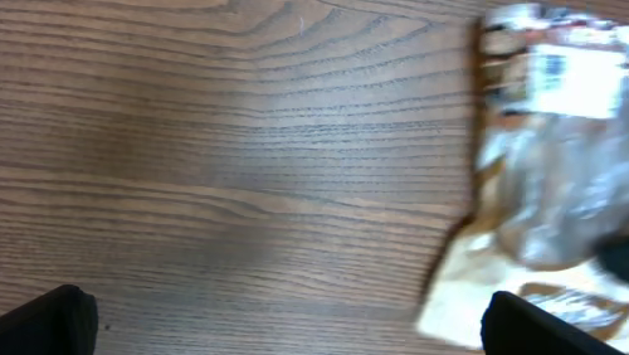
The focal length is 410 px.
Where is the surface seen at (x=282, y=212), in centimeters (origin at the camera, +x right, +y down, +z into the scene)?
(-2.1, 2.2, 26.7)

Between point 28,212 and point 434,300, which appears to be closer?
point 28,212

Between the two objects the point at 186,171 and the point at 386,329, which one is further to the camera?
the point at 386,329

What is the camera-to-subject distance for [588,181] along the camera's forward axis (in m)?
0.302

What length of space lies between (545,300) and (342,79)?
0.216m

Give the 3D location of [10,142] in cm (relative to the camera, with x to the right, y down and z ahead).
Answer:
(-18.5, -2.1, 23.4)

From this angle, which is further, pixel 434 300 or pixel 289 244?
pixel 434 300

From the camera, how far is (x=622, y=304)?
0.318 metres

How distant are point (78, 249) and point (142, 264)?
0.041m

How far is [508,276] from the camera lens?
300mm

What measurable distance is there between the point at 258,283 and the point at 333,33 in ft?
0.557

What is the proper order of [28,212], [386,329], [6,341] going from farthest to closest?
[386,329] → [28,212] → [6,341]

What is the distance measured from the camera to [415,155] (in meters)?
0.278

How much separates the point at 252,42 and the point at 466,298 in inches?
8.96

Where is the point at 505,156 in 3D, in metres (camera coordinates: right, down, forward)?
(0.130, -0.015, 0.289)

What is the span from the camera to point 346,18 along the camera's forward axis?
0.260 metres

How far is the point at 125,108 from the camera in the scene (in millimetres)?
243

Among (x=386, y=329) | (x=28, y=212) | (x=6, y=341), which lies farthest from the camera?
(x=386, y=329)

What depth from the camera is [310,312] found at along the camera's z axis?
0.278 m

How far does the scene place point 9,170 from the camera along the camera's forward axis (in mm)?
236

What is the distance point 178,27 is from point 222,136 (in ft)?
0.237

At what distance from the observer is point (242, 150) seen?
0.847ft

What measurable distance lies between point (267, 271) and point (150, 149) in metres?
0.109
